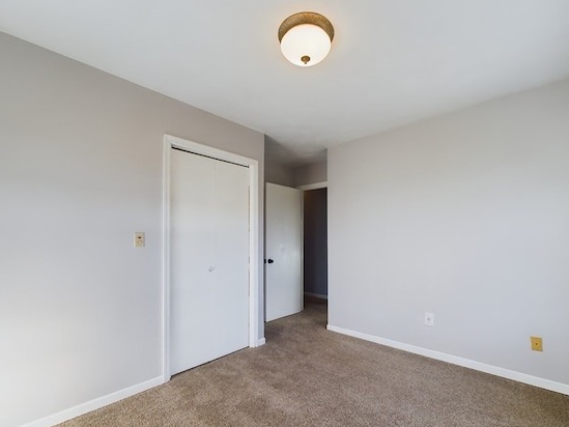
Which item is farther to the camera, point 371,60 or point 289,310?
point 289,310

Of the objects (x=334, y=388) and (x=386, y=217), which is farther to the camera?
(x=386, y=217)

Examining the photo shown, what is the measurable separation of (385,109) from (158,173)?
2.15 meters

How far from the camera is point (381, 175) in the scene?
3.15m

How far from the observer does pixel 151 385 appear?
7.17 ft

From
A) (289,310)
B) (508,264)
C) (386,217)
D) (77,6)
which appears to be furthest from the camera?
(289,310)

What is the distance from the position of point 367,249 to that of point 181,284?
2.08 metres

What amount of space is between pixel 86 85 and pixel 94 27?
0.49 metres

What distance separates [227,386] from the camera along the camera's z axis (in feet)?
7.21

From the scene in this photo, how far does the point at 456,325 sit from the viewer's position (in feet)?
8.24

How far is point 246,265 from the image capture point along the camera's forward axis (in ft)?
9.91

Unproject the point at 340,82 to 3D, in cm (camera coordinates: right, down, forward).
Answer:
(45, -104, 215)

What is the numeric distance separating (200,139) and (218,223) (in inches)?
32.8

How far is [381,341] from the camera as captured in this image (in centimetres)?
303

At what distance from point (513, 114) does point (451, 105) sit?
1.61 ft

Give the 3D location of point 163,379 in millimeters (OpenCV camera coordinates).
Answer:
(-994, 1369, 2247)

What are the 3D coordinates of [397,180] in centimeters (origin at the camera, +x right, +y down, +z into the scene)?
(127, -37, 301)

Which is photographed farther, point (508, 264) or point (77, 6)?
point (508, 264)

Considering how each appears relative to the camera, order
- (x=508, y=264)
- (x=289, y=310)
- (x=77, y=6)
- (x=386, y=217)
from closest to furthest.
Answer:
(x=77, y=6), (x=508, y=264), (x=386, y=217), (x=289, y=310)

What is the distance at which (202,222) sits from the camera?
2.66m

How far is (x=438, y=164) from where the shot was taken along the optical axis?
271 cm

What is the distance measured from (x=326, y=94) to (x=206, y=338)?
8.25 ft

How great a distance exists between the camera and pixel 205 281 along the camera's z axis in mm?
2659
